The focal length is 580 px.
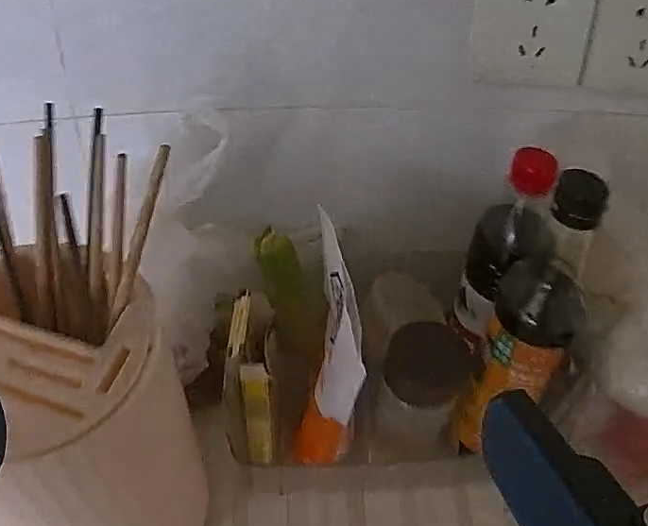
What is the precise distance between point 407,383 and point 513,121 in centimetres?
19.3

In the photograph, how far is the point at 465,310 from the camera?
16.69 inches

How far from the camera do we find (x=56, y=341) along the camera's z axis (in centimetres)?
25.2

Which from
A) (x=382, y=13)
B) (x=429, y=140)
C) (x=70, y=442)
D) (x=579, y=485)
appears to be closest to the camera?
(x=579, y=485)

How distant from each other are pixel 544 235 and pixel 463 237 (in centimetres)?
10.9

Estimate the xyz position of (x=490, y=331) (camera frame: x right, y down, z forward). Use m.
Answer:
(0.106, 0.044, 0.360)

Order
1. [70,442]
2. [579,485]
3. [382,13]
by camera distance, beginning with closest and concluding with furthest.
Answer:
[579,485] < [70,442] < [382,13]

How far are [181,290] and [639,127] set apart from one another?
363 millimetres

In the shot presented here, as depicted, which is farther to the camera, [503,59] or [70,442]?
[503,59]

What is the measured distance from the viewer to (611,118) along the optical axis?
0.387 metres

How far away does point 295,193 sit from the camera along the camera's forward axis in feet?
1.355

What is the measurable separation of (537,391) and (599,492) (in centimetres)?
29.7

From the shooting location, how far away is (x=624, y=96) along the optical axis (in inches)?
14.82

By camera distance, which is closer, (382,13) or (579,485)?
(579,485)

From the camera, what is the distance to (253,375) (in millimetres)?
338

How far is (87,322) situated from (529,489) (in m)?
0.247

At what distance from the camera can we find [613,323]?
0.370 m

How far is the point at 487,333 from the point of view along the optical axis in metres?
0.365

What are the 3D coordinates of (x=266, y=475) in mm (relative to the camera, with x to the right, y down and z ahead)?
(-40, 159, 417)

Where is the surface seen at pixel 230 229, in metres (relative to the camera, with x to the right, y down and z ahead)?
(-0.066, -0.023, 0.414)

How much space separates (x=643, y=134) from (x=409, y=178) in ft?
0.630

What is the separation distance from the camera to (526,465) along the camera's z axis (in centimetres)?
9.8

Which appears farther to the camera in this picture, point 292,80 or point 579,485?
point 292,80
